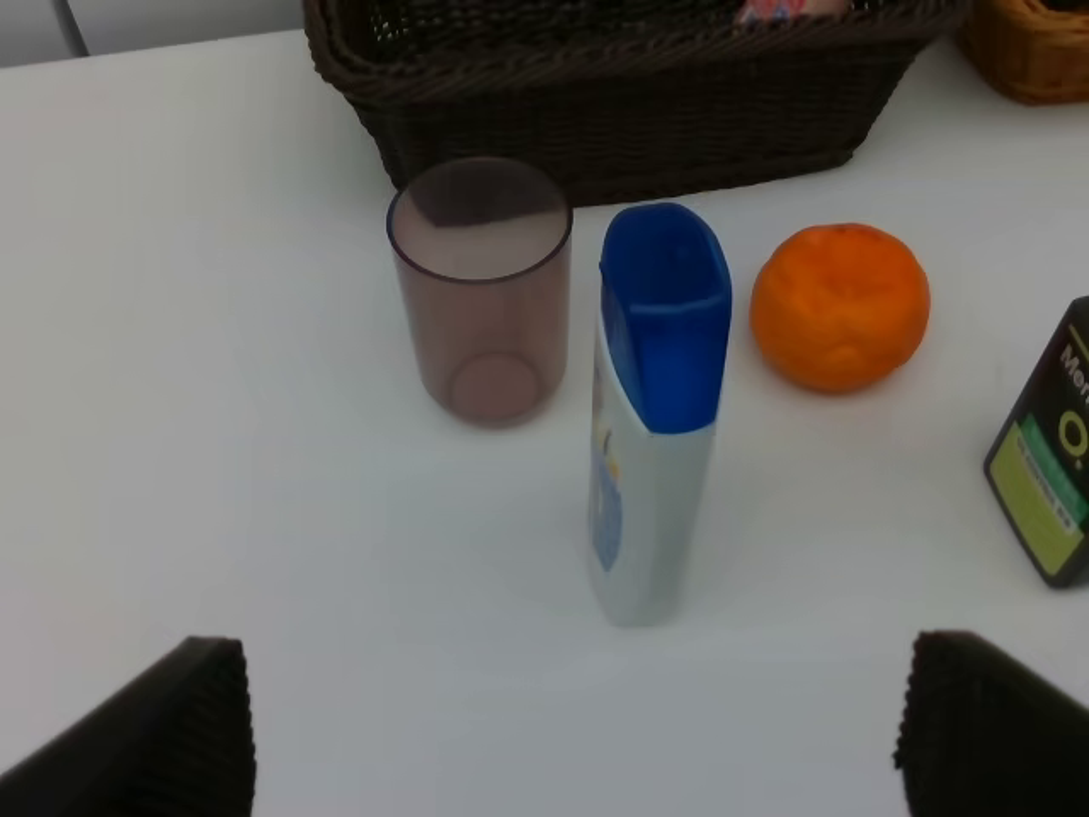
A grasp on the cup requires a jaw opening of about 6.3 cm.
The orange has a width of 7.2 cm.
From one end to the other, the cup is roughly 10.9 cm.
The depth of the white blue-capped bottle is 26.7 cm.
